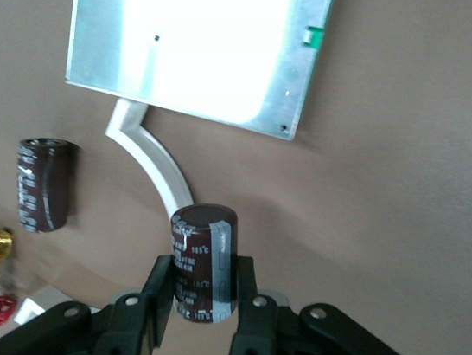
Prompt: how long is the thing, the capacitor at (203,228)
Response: About 0.053 meters

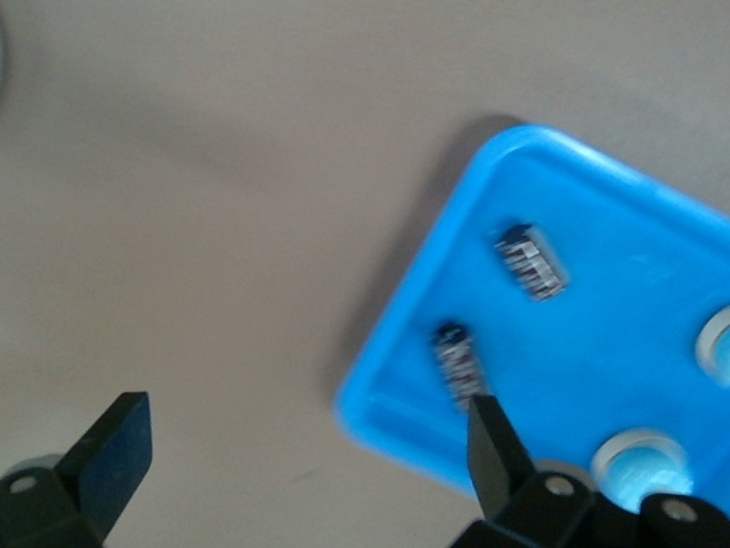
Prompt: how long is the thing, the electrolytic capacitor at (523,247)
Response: About 0.052 meters

